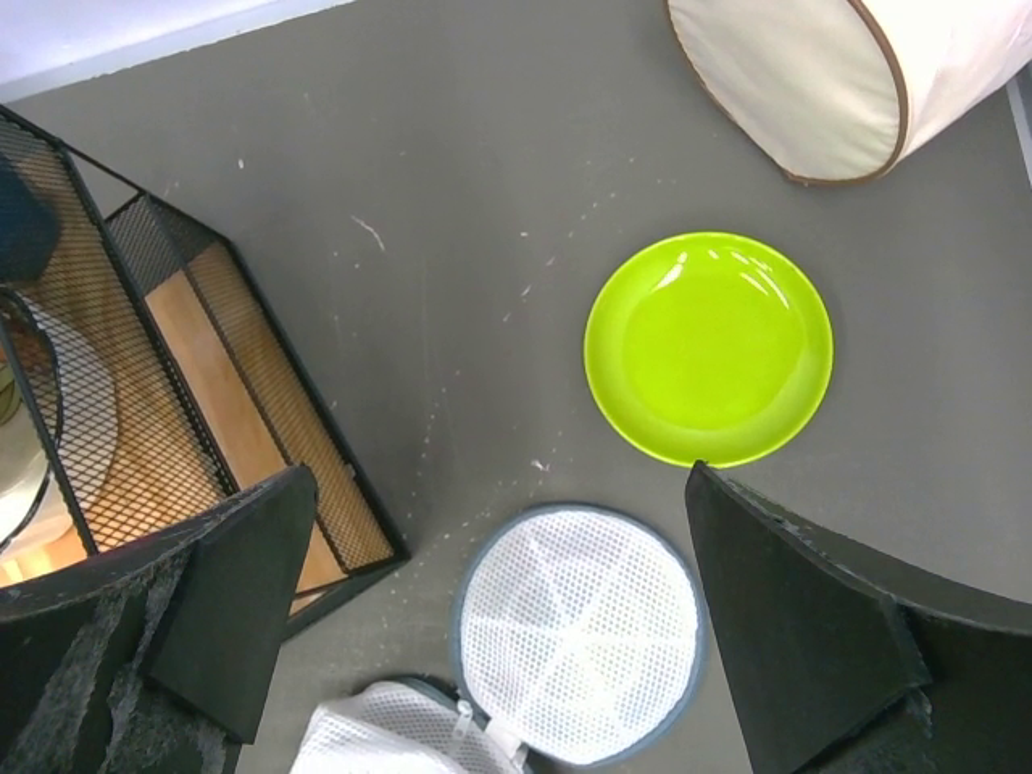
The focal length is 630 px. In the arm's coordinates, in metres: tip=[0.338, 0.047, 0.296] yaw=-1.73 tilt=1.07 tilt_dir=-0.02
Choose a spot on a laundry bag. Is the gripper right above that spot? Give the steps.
Laundry bag: pixel (840, 87)
Spot straight below the gripper: (604, 496)
Error right in the picture ~ 0.134 m
Error up in the picture ~ 0.203 m
Picture right, in the arm's axes = (cos(yaw), sin(yaw)) = (cos(-1.73), sin(-1.73)) = (-0.159, -0.987)
Picture up, in the arm's axes = (-sin(yaw), cos(yaw)) = (0.987, -0.159)
Move = error right * picture right + error up * picture up = 0.134 * (-0.159, -0.987) + 0.203 * (0.987, -0.159) = (0.179, -0.165) m
New position = tip + move = (0.338, 0.047) + (0.179, -0.165) = (0.517, -0.118) m
Length of the move = sqrt(0.179**2 + (-0.165)**2) = 0.243 m
Lined up (within 0.02 m)? 0.243 >= 0.02, so no
